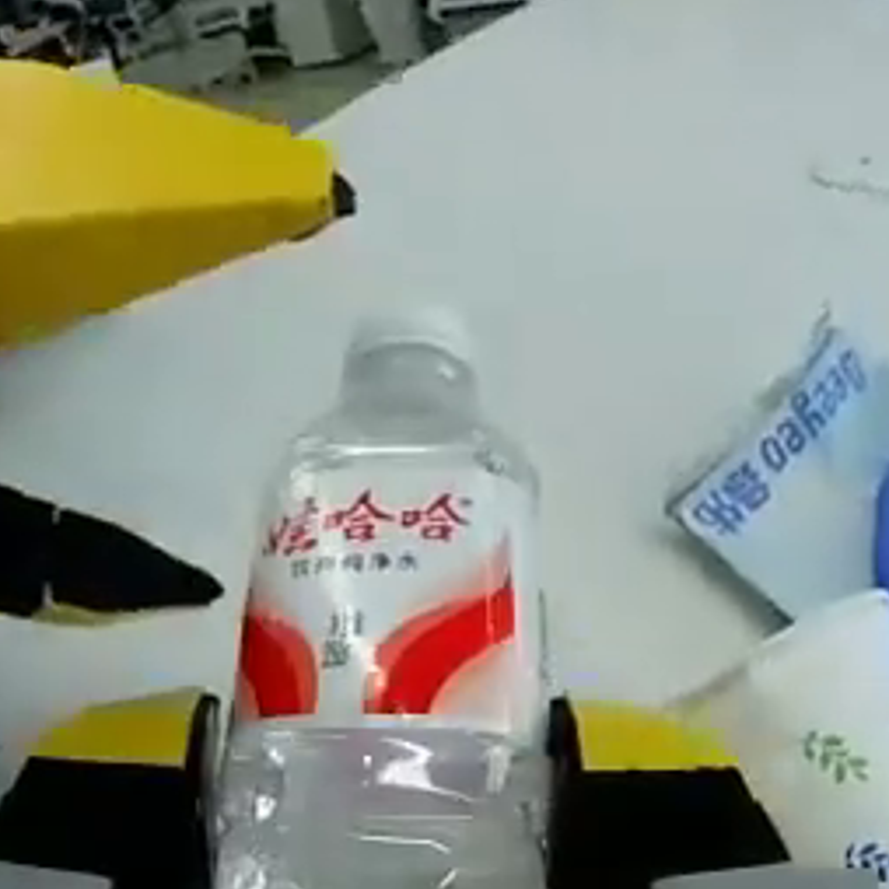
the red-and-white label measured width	1.7 inches
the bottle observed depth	3.2 inches
